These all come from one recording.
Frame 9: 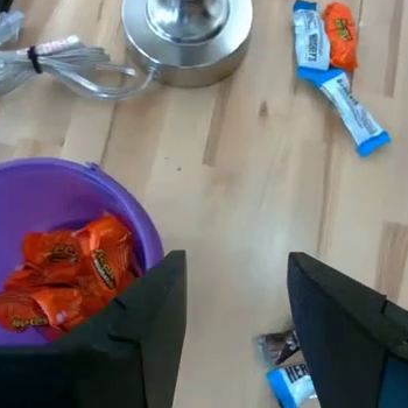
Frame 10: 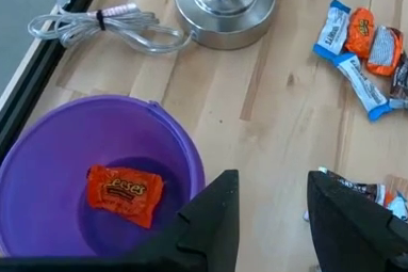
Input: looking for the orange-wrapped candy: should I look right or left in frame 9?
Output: left
